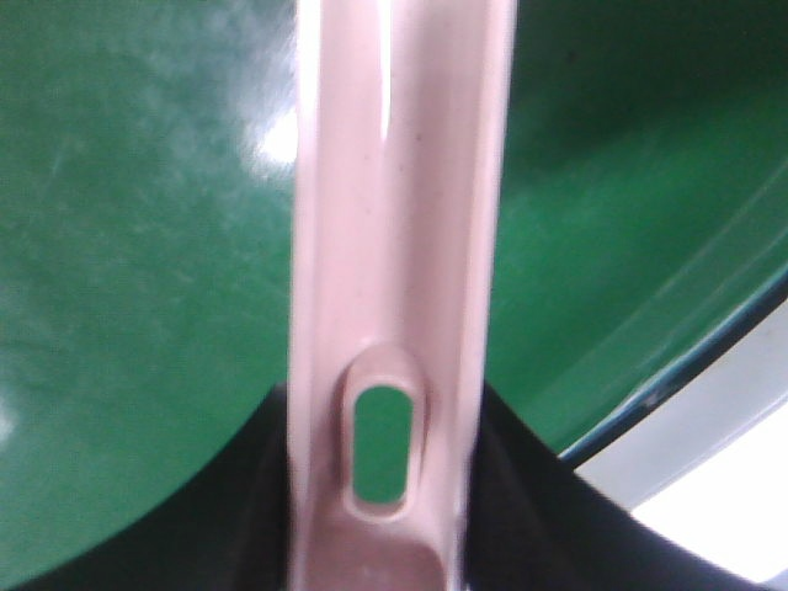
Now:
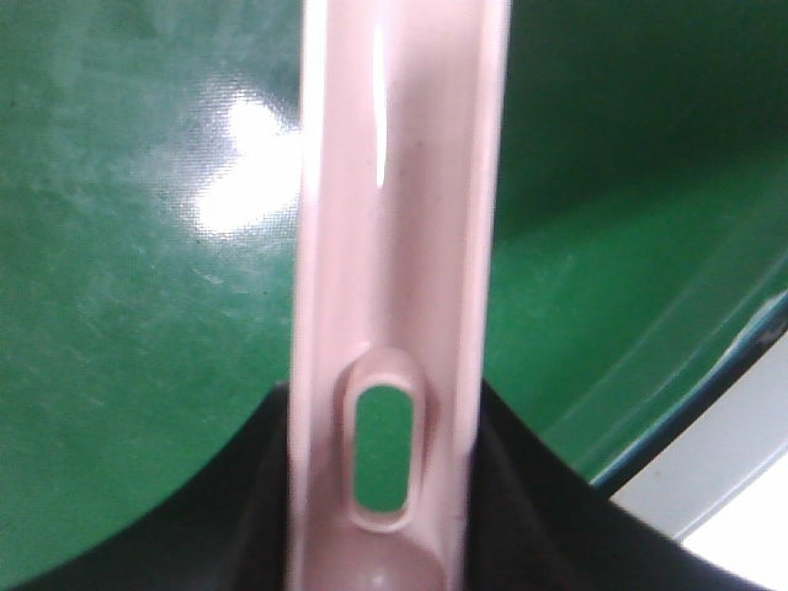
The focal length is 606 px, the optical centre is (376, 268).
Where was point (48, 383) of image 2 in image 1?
[140, 263]
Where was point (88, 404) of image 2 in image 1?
[178, 283]
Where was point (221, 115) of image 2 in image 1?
out of view
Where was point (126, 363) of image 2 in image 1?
[211, 240]
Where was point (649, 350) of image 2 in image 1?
[765, 198]
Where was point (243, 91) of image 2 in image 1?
out of view
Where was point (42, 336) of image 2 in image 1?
[131, 215]
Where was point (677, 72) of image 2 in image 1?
out of view
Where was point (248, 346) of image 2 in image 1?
hidden
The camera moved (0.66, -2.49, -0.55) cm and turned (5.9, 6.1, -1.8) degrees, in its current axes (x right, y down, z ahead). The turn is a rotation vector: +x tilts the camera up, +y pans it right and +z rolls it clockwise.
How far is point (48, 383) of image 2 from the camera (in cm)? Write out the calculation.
Same point in image 1: (140, 263)
Lens distortion: small
With the camera's turn undone = (140, 263) rotated by (-5.9, -6.1, 1.8) degrees = (60, 318)
Disparity in y = 318 - 383 = -65 px
Pixels from centre = 318 - 268 = 50 px
Depth = (focal length * move down - pixels from centre * move ahead) / disparity = (606 * (-2.49) - 50 * (-0.55)) / (-65) = (-1508.94 - (-27.5)) / (-65) = -1481.44 / (-65) = 22.8 cm
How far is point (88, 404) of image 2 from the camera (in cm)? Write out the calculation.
Same point in image 1: (178, 283)
Lens distortion: small
With the camera's turn undone = (178, 283) rotated by (-5.9, -6.1, 1.8) degrees = (100, 340)
Disparity in y = 340 - 404 = -64 px
Pixels from centre = 340 - 268 = 72 px
Depth = (focal length * move down - pixels from centre * move ahead) / disparity = (606 * (-2.49) - 72 * (-0.55)) / (-64) = (-1508.94 - (-39.6)) / (-64) = -1469.34 / (-64) = 23.0 cm
